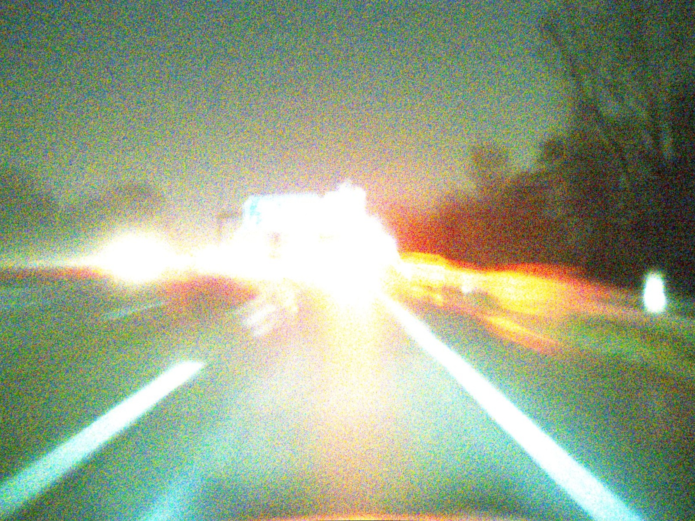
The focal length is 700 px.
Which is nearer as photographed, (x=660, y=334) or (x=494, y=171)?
(x=660, y=334)

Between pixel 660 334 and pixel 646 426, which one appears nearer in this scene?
pixel 646 426

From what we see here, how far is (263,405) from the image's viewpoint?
7.40 m

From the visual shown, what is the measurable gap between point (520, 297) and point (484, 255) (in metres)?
16.2

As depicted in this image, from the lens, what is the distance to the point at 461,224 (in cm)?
3871

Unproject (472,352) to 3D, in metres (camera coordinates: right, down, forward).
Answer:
(2.00, 1.41, 11.16)

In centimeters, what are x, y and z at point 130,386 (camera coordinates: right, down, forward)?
(-254, 140, 827)

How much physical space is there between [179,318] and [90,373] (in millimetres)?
8154

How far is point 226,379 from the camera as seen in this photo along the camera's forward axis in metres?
8.96

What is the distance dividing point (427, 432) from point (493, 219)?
3220cm

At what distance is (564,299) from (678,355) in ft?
21.8

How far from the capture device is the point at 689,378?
941cm

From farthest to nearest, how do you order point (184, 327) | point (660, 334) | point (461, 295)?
1. point (461, 295)
2. point (184, 327)
3. point (660, 334)

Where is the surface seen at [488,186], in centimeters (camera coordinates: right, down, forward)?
(770, -387, 3802)

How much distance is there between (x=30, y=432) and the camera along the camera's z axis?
6172mm

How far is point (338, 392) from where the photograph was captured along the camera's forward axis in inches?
321

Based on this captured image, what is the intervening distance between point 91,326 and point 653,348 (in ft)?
37.1

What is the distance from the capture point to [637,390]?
27.3 ft

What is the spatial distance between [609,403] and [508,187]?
30.3 metres

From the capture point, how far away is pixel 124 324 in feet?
51.5

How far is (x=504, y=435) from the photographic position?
6.12m

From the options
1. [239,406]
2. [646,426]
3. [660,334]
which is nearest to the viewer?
[646,426]

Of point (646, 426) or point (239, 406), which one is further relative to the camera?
point (239, 406)
